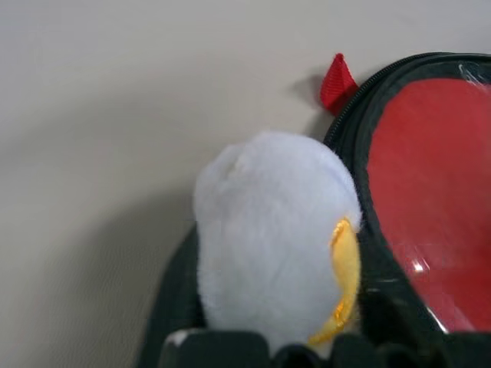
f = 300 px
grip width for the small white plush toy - 37 millimeters
